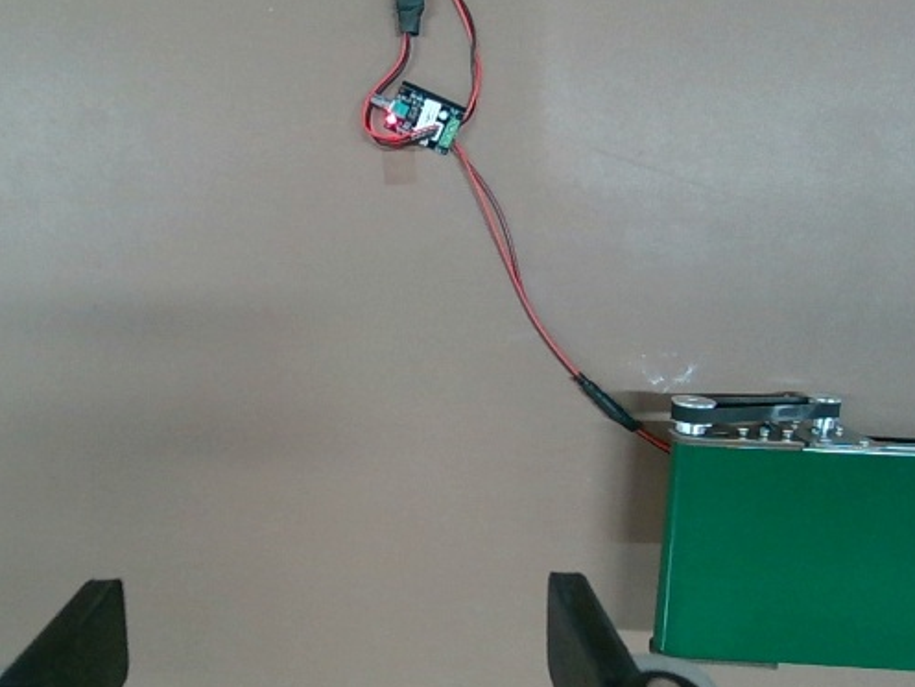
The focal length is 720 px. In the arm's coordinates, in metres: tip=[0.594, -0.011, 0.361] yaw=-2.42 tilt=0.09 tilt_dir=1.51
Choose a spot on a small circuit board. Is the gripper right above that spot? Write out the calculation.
Small circuit board: at (414, 109)
Going straight down, the gripper lands at: (402, 331)
Offset right in the picture: about 0.013 m
Offset up in the picture: about 0.157 m
Picture right, in the arm's axes = (cos(yaw), sin(yaw)) = (cos(-2.42), sin(-2.42)) = (-0.751, -0.661)
Picture up, in the arm's axes = (-sin(yaw), cos(yaw)) = (0.661, -0.751)
Move = offset right * picture right + offset up * picture up = 0.013 * (-0.751, -0.661) + 0.157 * (0.661, -0.751) = (0.094, -0.127) m
Target = tip + move = (0.594, -0.011) + (0.094, -0.127) = (0.688, -0.138) m
Distance to move = sqrt(0.094^2 + (-0.127)^2) = 0.158 m
Lined up (within 0.02 m)? 0.158 >= 0.02, so no
